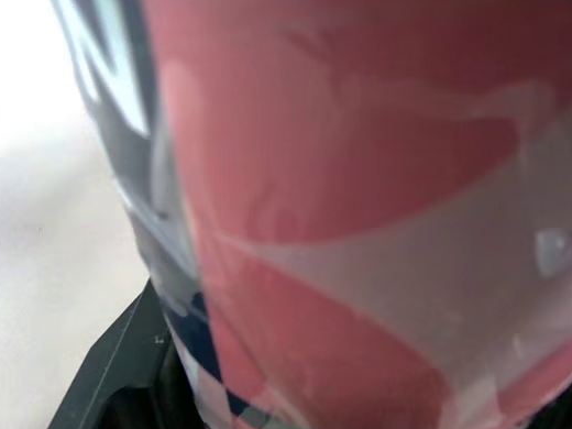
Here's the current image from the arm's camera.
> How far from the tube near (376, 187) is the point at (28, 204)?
Estimated: 14.4 cm.
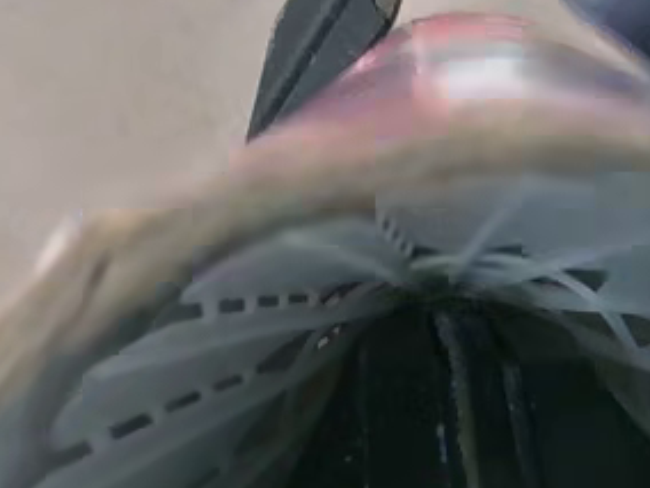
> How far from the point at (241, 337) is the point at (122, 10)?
Estimated: 12.4 cm.
